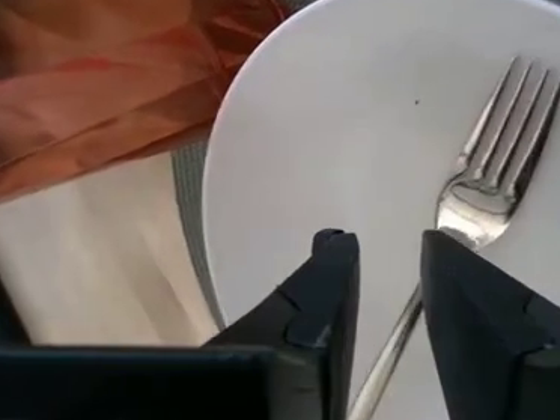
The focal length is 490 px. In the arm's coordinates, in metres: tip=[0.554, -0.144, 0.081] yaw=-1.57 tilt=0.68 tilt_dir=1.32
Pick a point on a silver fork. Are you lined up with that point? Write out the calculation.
Silver fork: pixel (482, 193)
Where the gripper would land if lowered vertically: (502, 195)
Offset right in the image ≈ -0.007 m
Offset up in the image ≈ 0.000 m
Image right, in the arm's axes = (cos(yaw), sin(yaw)) = (cos(-1.57), sin(-1.57)) = (0.001, -1.000)
Image up, in the arm's axes = (-sin(yaw), cos(yaw)) = (1.000, 0.001)
Move = offset right × image right + offset up × image up = -0.007 × (0.001, -1.000) + 0.000 × (1.000, 0.001) = (0.000, 0.007) m
New position = tip + move = (0.554, -0.144) + (0.000, 0.007) = (0.554, -0.137) m
Length of the move = √(0.000² + 0.007²) = 0.007 m
Lined up (within 0.02 m)? 0.007 < 0.02, so yes
